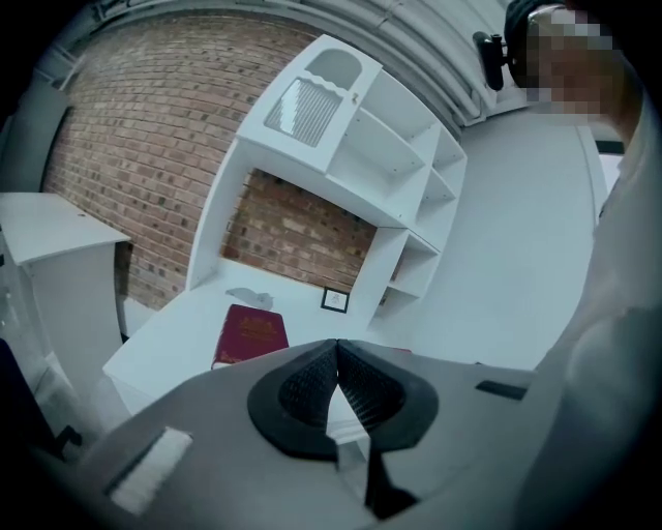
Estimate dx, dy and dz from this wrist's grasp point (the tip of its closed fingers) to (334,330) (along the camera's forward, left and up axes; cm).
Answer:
(49.7, 0.8, -22.0)

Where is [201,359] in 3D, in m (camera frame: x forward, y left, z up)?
(0.231, 0.271, -0.196)

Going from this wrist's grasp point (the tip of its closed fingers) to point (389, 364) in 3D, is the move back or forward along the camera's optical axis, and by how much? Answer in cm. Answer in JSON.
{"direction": "back", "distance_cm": 3.8}

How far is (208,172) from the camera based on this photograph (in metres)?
0.562

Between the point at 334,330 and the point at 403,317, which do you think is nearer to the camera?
the point at 334,330

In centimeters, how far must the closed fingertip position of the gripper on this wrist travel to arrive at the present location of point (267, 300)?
54.6

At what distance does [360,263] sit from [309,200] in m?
0.467

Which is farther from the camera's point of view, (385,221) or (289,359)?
(385,221)

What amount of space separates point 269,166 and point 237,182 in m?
0.140

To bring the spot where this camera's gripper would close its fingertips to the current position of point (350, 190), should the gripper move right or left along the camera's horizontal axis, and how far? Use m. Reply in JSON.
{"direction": "right", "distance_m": 0.045}

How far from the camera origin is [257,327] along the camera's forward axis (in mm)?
360

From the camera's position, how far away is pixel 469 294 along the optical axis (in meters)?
0.752

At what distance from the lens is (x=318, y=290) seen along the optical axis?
0.800 meters

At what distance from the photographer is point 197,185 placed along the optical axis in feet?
1.833

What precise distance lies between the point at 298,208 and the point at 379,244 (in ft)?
1.470

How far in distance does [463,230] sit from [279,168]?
1147 millimetres

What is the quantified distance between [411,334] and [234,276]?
3.822 ft

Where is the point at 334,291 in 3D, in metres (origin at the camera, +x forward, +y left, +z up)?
(0.829, -0.001, -0.149)

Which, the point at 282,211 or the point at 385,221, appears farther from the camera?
the point at 282,211

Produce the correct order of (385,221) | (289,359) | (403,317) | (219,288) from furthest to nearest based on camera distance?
(403,317) > (385,221) > (219,288) > (289,359)

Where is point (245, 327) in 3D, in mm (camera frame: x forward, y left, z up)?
(338, 218, -157)

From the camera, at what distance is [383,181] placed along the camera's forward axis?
78.9 cm

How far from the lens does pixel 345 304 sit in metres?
0.843

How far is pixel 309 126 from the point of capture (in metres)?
0.402

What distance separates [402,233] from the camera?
25.69 inches

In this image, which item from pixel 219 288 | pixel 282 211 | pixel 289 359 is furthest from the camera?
pixel 282 211

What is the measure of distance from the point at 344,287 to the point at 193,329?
77.2cm
